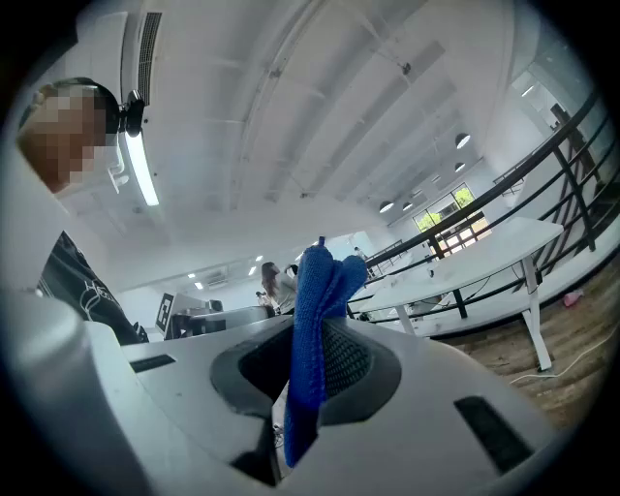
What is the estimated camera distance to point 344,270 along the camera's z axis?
10.5 cm

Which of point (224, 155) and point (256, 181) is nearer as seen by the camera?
point (224, 155)

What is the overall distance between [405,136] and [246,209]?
5152 mm

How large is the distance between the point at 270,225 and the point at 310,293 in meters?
4.040

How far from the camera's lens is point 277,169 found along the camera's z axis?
3182 millimetres

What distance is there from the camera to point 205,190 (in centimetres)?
262.8

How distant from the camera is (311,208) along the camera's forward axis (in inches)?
184.34

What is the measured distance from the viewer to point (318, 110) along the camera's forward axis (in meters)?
2.224

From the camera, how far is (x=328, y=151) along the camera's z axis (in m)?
3.376

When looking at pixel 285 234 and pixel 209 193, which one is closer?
pixel 209 193

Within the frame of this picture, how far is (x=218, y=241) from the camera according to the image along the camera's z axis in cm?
320.1

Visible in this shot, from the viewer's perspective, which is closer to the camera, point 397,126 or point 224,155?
point 224,155

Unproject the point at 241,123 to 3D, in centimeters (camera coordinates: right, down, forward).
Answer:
(-109.0, -194.7, 180.7)

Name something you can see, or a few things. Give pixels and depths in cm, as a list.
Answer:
- folded blue cloth (317, 290): 9.9 cm

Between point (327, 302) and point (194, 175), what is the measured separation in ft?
11.123

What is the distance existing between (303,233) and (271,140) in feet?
8.836

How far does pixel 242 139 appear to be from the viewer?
2035 millimetres

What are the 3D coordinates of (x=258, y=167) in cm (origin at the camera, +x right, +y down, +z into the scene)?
(-111.8, -168.8, 283.8)
